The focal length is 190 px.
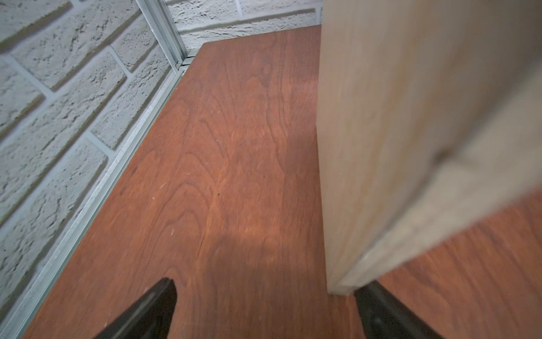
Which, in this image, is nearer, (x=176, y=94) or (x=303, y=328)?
(x=303, y=328)

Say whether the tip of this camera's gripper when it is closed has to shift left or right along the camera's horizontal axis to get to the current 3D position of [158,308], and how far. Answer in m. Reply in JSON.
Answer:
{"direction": "left", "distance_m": 0.049}

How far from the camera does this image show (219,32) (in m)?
0.376

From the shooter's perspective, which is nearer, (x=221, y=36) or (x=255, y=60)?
(x=255, y=60)

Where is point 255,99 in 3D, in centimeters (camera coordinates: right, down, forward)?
(-1.6, -8.7, 24.3)

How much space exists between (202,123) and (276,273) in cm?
18.6

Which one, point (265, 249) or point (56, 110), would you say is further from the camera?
point (56, 110)

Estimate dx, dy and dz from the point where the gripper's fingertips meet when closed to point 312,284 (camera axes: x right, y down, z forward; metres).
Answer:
(0.029, 0.018, 0.027)

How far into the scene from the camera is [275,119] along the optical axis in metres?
0.215

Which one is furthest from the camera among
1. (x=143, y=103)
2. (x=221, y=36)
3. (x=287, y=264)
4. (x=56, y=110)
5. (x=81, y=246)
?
(x=221, y=36)

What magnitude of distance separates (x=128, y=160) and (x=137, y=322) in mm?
288

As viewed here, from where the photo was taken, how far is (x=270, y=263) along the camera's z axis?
5.28 inches

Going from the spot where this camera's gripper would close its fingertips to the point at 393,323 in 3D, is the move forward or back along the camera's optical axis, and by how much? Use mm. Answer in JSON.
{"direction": "back", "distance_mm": 33}

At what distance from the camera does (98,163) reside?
272 mm

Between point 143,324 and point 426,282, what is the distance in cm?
15.0

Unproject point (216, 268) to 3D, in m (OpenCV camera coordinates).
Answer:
(-0.038, 0.067, 0.139)

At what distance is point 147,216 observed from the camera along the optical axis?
17.9cm

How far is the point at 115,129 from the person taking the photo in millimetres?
296

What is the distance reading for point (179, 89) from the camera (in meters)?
0.295

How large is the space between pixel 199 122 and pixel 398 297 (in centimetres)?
24.5

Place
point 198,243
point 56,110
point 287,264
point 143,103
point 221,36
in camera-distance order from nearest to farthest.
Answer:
point 287,264, point 198,243, point 56,110, point 143,103, point 221,36

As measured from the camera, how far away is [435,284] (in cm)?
11.1

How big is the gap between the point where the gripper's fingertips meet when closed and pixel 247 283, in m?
0.043

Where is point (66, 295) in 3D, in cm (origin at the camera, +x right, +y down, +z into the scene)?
(-16.4, 9.4, 15.3)

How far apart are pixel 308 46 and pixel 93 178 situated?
1.182 feet

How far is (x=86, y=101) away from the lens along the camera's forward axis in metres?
0.258

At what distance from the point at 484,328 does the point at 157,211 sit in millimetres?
237
